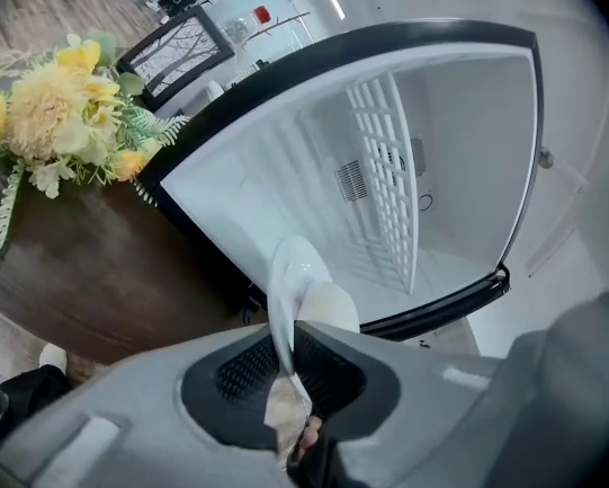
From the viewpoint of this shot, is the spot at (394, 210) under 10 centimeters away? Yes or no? no
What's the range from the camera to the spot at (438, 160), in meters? 0.307 meters
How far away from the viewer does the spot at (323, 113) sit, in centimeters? 25.4 centimeters
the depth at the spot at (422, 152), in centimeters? 30.4 centimeters
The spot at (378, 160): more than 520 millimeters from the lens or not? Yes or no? no
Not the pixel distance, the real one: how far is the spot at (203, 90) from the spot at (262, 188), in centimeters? 21.9 centimeters
